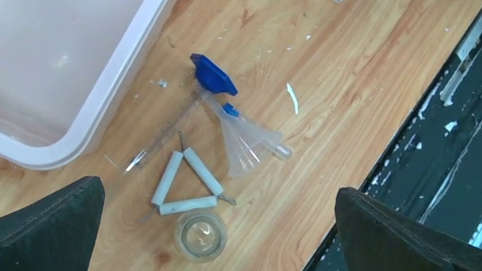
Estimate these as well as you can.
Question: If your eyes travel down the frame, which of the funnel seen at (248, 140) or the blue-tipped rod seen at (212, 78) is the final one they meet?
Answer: the funnel

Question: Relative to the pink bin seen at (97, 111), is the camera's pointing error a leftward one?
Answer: no

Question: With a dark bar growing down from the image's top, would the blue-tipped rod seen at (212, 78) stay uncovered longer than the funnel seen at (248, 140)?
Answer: no

